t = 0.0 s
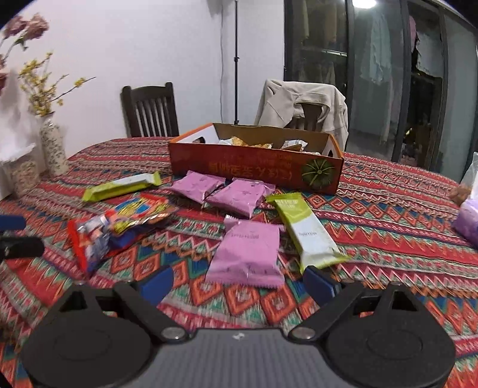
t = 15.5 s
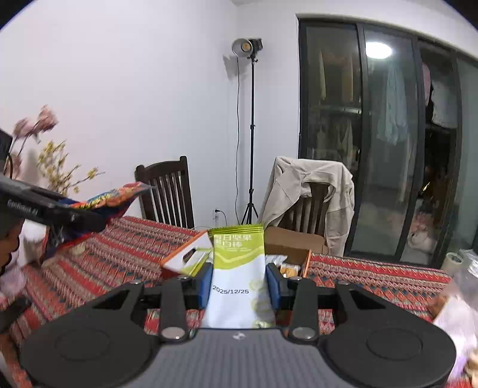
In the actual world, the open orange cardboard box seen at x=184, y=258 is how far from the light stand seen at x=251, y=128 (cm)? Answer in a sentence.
distance from the open orange cardboard box seen at x=184, y=258 to the light stand seen at x=251, y=128 is roughly 146.2cm
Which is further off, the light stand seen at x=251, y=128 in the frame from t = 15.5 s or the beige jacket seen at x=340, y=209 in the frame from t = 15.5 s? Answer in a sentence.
Of the light stand seen at x=251, y=128 in the frame from t = 15.5 s and the beige jacket seen at x=340, y=209 in the frame from t = 15.5 s, the one farther from the camera is the light stand.
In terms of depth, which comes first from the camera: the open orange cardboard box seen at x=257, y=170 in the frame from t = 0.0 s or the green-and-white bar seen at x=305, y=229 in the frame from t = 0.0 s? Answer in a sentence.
Of the two, the open orange cardboard box seen at x=257, y=170 in the frame from t = 0.0 s and the green-and-white bar seen at x=305, y=229 in the frame from t = 0.0 s, the one nearest the camera is the green-and-white bar.
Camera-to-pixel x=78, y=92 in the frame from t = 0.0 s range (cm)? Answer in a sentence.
Pixel x=78, y=92 in the frame from t = 0.0 s is at a depth of 56.9cm.
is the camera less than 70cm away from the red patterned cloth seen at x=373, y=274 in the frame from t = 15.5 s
Yes.
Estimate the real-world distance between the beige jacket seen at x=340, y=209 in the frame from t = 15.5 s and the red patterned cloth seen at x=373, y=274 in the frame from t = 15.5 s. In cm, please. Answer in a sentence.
Between the beige jacket seen at x=340, y=209 in the frame from t = 15.5 s and the red patterned cloth seen at x=373, y=274 in the frame from t = 15.5 s, the distance is 68.6cm.
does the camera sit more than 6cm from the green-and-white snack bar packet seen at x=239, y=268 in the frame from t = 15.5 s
Yes.
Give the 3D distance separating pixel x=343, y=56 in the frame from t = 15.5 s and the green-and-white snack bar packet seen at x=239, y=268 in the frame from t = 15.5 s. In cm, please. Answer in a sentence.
Pixel x=343, y=56 in the frame from t = 15.5 s and the green-and-white snack bar packet seen at x=239, y=268 in the frame from t = 15.5 s sit about 223.0cm from each other.
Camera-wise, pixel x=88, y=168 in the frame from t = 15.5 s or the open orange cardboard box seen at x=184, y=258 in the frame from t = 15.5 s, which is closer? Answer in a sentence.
When pixel x=88, y=168 in the frame from t = 15.5 s and the open orange cardboard box seen at x=184, y=258 in the frame from t = 15.5 s are compared by distance to the camera, the closer is the open orange cardboard box seen at x=184, y=258 in the frame from t = 15.5 s.
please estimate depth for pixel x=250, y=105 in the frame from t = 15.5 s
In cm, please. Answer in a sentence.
Measured from the camera, pixel x=250, y=105 in the frame from t = 15.5 s is 169.6cm away.
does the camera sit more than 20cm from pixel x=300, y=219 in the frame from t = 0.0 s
Yes.
